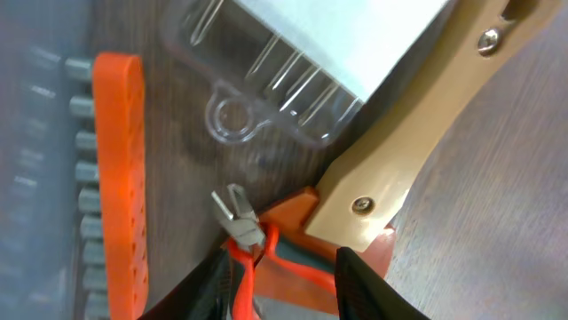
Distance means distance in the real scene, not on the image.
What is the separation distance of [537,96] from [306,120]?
118mm

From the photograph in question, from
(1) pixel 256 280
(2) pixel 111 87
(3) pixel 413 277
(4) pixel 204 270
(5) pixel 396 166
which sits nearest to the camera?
(4) pixel 204 270

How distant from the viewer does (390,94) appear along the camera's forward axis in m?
0.131

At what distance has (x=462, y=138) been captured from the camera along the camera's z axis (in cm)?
14.6

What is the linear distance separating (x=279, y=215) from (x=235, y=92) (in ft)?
0.188

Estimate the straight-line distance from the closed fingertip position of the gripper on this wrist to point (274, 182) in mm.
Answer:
51

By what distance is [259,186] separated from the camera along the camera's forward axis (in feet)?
0.459

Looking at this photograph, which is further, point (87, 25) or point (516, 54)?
point (516, 54)

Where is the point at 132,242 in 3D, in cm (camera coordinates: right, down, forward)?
(-6.7, 3.6, 12.5)

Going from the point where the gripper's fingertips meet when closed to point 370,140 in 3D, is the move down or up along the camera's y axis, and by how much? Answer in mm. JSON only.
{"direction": "up", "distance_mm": 42}

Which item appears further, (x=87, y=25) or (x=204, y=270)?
(x=87, y=25)

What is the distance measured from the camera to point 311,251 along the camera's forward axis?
139 mm

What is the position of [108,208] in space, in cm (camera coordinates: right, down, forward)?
(-7.3, 2.0, 11.8)

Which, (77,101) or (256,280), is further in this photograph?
(256,280)

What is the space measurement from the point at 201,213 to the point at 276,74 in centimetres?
7.5

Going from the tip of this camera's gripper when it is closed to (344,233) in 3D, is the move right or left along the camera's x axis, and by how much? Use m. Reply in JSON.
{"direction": "right", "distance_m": 0.029}

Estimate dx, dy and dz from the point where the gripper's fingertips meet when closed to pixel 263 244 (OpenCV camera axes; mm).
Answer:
(-9, 5, 38)

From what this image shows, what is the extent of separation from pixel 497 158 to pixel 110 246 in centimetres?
19.7

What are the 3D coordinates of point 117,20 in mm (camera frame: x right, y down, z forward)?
(-62, -52, 106)

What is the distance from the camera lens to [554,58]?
13.6 cm

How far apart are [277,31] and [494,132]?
0.423ft

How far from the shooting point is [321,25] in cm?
8.7

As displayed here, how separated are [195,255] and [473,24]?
0.155 m

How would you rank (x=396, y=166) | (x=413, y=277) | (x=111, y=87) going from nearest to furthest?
(x=111, y=87) < (x=396, y=166) < (x=413, y=277)

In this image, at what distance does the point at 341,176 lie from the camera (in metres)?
0.121

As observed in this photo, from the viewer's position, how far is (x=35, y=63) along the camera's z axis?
0.107 meters

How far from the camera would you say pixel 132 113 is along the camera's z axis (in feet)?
0.355
